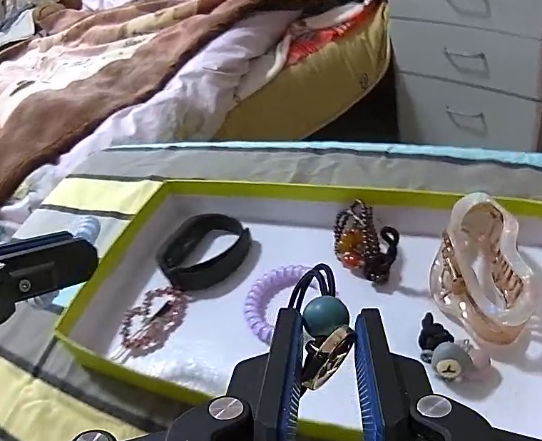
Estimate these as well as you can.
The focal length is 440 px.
Prompt: Need depth of the spot at pixel 212,176 from the camera. (Unit: cm) A rough figure will do. Answer in JSON.
Response: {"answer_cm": 38}

Prompt: Is it the case that the spot at pixel 232,261 is closer to the camera than the spot at pixel 416,411? Answer in JSON.
Response: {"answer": false}

Prompt: How far is it from the spot at pixel 248,123 over to the spot at pixel 416,411, in cm? A rough figure will do. Answer in JSON.
Response: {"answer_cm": 79}

Prompt: What depth would a depth sensor at the camera report for the spot at pixel 202,65, in cm? A rough figure will do. Answer in JSON.
Response: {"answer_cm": 74}

Prompt: Which one is more distant from the lens: the spot at pixel 408,93 or the spot at pixel 504,50? Answer in JSON.
Response: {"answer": "spot at pixel 408,93"}

